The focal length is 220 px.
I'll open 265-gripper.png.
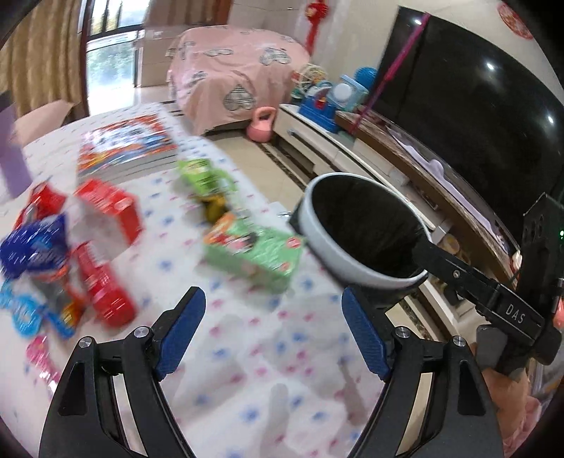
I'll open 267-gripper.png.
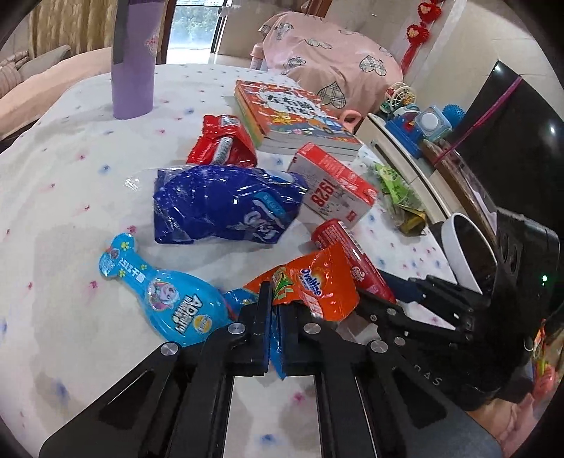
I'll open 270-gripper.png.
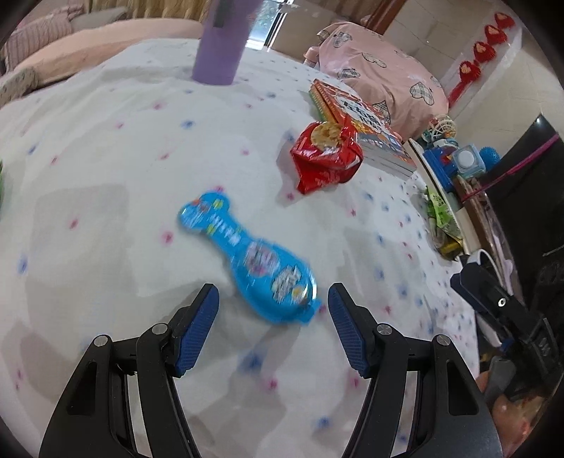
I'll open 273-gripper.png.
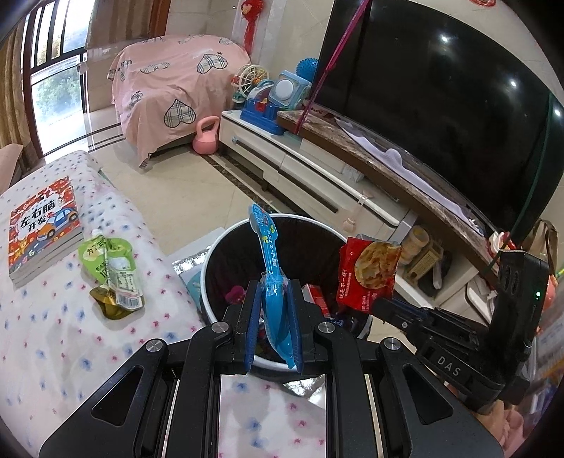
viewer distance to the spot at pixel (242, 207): 1.061 m
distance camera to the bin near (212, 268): 0.237 m
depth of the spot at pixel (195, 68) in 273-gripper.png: 1.010 m
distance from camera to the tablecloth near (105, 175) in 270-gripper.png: 0.123 m
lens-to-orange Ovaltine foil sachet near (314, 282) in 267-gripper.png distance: 0.116 m
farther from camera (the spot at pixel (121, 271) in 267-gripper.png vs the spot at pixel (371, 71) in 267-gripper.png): the spot at pixel (371, 71) in 267-gripper.png
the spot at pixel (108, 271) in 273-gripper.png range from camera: 0.178 m
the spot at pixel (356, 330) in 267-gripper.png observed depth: 0.150 m
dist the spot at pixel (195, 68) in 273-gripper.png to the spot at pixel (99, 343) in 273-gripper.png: 1.448 m
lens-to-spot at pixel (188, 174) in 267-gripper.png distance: 0.118 m
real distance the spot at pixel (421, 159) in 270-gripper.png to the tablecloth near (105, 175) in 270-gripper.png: 1.437 m
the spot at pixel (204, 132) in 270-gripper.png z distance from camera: 0.179 m
